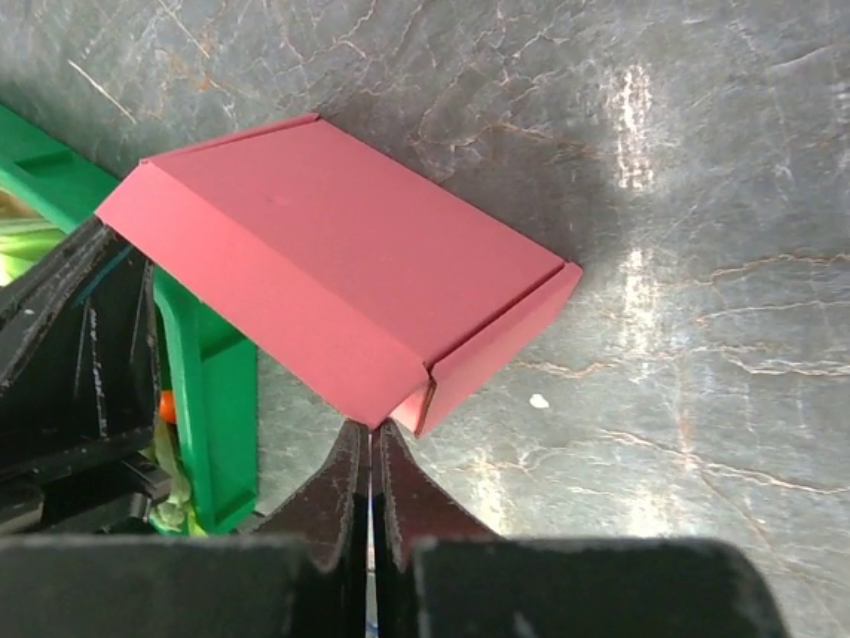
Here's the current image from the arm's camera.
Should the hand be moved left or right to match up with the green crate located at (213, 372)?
left
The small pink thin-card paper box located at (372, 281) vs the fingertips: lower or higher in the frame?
higher
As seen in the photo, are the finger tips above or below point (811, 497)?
above
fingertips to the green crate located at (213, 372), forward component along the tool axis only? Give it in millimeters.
about 114mm
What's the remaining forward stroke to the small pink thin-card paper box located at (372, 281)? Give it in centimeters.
about 3.8cm
